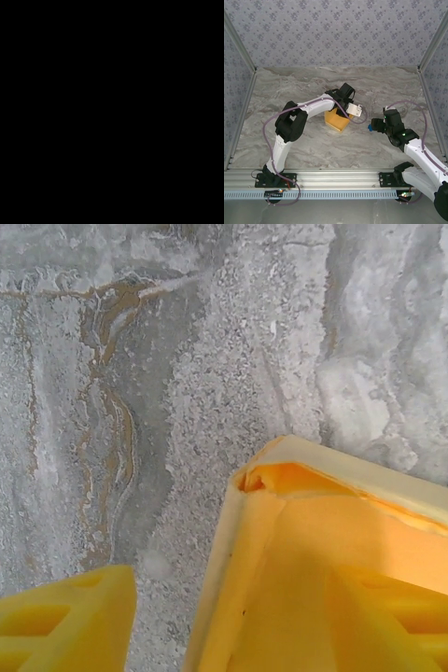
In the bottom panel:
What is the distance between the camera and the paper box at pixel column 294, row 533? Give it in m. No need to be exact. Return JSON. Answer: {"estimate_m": 0.11}
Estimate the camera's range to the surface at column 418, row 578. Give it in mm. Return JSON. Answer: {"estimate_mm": 99}
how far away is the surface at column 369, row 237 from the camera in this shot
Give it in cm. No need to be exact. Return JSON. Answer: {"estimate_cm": 9}
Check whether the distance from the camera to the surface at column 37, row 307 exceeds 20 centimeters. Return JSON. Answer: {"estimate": false}
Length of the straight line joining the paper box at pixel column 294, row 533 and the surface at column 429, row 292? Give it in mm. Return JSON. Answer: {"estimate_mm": 74}
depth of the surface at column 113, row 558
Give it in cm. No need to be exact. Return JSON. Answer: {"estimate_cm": 15}
